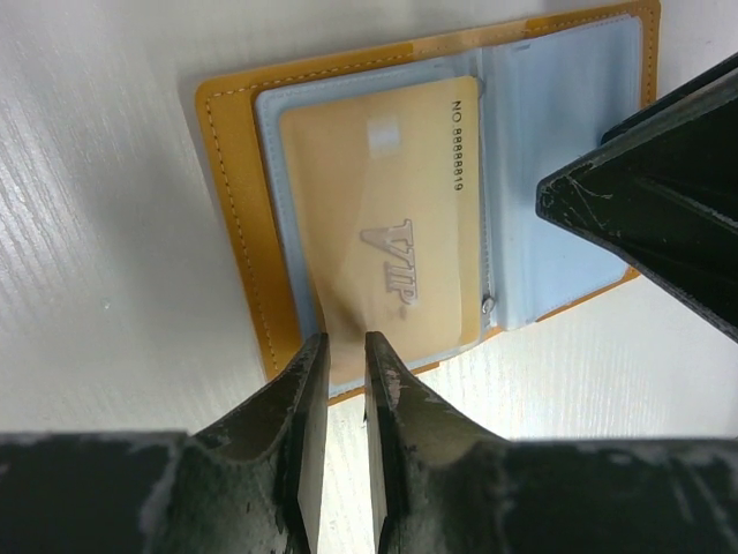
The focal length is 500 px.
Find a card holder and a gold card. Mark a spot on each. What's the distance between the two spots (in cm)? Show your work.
Card holder: at (338, 110), depth ≈ 13.0 cm
Gold card: at (382, 147), depth ≈ 13.8 cm
Difference across the image ≈ 1.4 cm
Depth difference = 13.8 - 13.0 = 0.8 cm
Distance = √(difference across the image² + depth difference²) = √(1.4² + 0.8²) = 1.6 cm
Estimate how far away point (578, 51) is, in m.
0.157
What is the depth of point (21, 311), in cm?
11.9
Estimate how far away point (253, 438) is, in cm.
7.3
